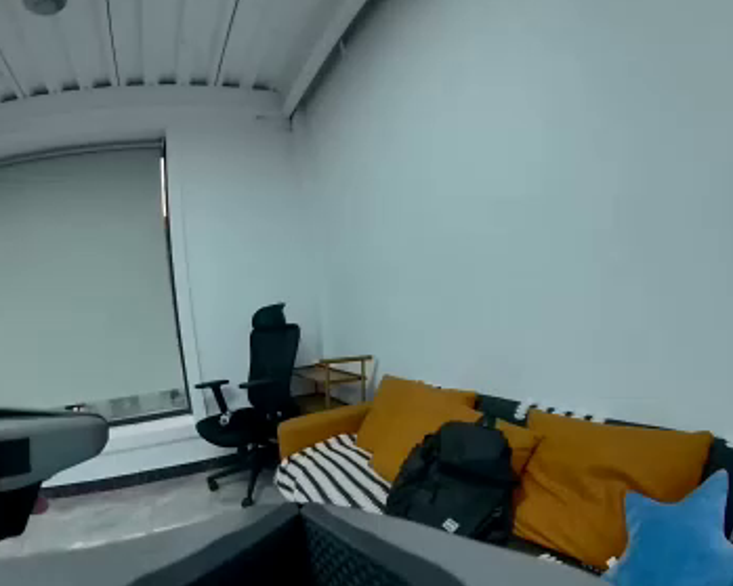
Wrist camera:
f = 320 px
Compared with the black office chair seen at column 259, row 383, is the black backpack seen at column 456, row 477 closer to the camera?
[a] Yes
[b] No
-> a
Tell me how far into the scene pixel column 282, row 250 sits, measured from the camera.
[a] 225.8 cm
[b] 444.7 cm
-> a
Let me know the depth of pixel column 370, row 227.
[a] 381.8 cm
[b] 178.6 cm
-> b
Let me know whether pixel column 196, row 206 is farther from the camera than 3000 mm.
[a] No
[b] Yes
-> a
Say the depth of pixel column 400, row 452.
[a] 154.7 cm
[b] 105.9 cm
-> b
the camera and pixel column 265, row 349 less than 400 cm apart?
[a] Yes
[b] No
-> a
